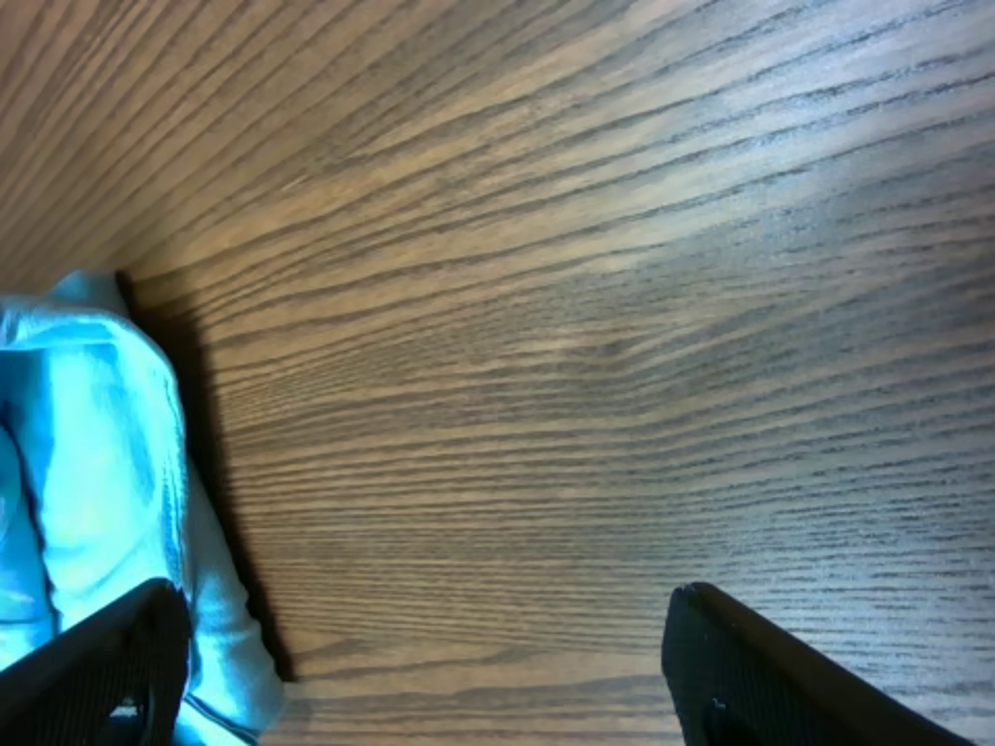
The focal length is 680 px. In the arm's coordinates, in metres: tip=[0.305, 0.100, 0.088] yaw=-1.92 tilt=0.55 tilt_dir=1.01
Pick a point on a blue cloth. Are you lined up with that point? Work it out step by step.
Blue cloth: at (27, 380)
Where the gripper would land: (623, 402)
Gap right in the picture ≈ -0.223 m
Gap up in the picture ≈ -0.024 m (measured parallel to the ground, though from here the point appears above the landing spot)
Picture right, in the arm's axes = (cos(yaw), sin(yaw)) = (cos(-1.92), sin(-1.92)) = (-0.342, -0.940)
Picture up, in the arm's axes = (-sin(yaw), cos(yaw)) = (0.940, -0.342)
Move = gap right × picture right + gap up × picture up = -0.223 × (-0.342, -0.940) + (-0.024) × (0.940, -0.342) = (0.054, 0.218) m
New position = tip + move = (0.305, 0.100) + (0.054, 0.218) = (0.359, 0.318) m
Distance to move = √(0.054² + 0.218²) = 0.225 m
Lined up (within 0.02 m)? 0.225 ≥ 0.02, so no
